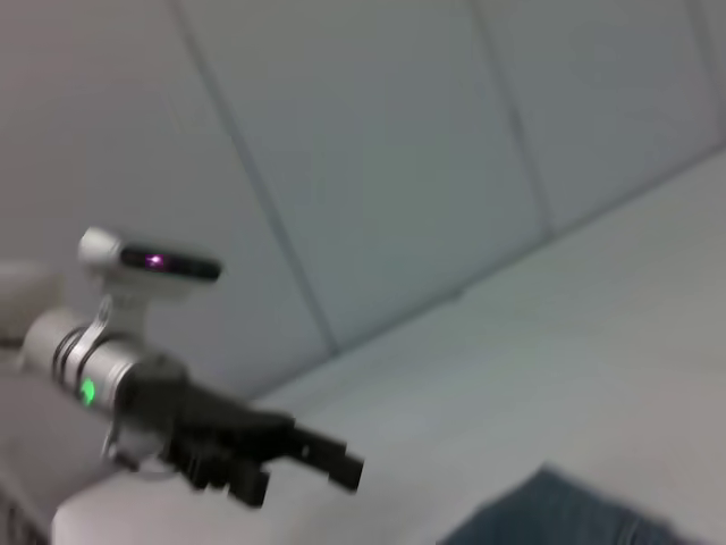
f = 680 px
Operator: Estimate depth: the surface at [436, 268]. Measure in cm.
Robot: 99.3
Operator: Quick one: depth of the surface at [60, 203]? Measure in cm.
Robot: 79.0
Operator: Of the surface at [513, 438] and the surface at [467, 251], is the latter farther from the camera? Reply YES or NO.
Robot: YES
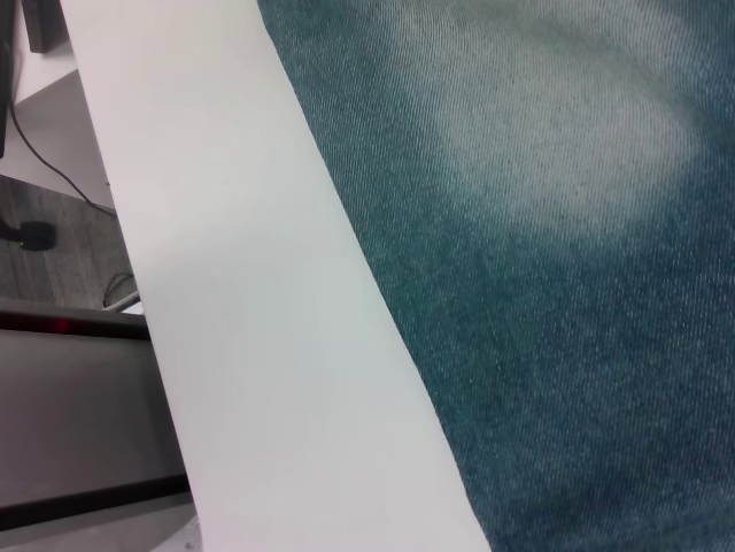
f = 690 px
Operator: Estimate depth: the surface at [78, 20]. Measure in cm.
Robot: 31.5
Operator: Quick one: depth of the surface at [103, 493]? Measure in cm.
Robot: 53.8
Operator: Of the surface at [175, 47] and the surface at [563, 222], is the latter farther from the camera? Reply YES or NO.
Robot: NO
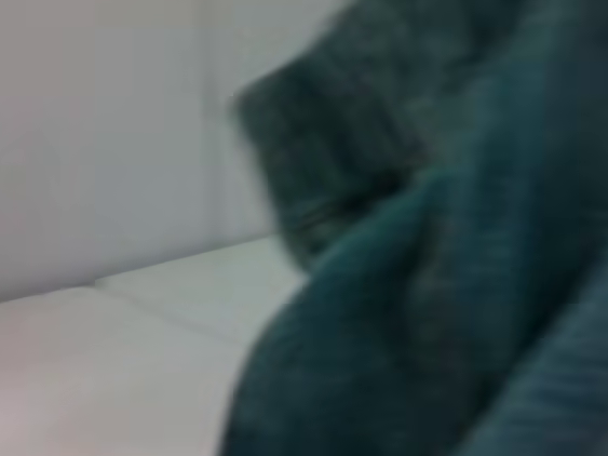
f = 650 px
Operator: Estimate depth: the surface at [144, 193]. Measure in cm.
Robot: 77.7
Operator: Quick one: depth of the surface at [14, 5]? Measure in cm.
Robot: 62.4
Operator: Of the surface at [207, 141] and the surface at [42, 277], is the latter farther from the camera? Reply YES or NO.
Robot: NO
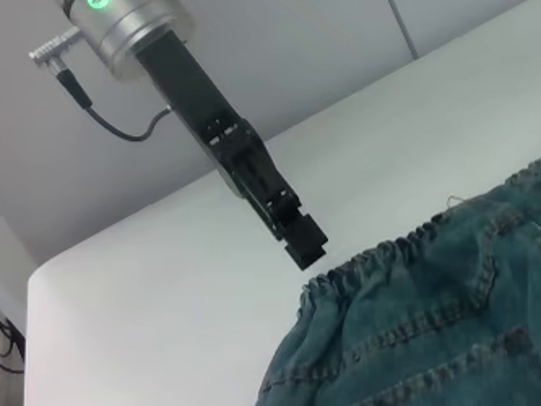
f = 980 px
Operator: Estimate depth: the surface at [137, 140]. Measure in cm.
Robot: 91.2
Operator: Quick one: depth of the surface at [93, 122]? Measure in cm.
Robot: 89.9
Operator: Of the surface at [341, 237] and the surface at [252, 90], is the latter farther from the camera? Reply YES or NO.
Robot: YES
